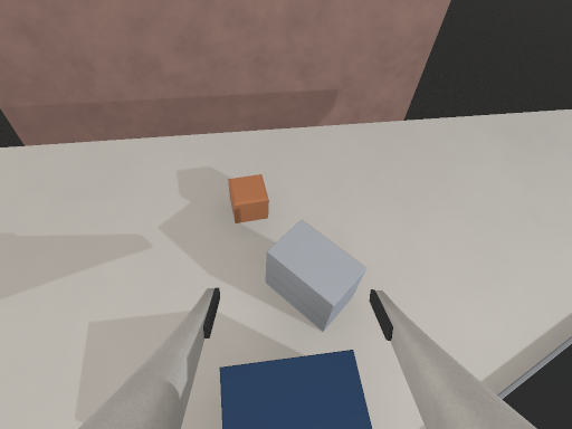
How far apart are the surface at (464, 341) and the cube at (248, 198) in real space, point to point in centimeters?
15.8 centimetres

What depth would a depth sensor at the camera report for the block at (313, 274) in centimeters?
20.8 centimetres

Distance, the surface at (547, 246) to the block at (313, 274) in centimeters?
18.5 centimetres

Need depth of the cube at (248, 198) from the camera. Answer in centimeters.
25.6 centimetres

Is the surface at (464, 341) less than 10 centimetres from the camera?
no

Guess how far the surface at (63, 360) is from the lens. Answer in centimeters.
21.3 centimetres

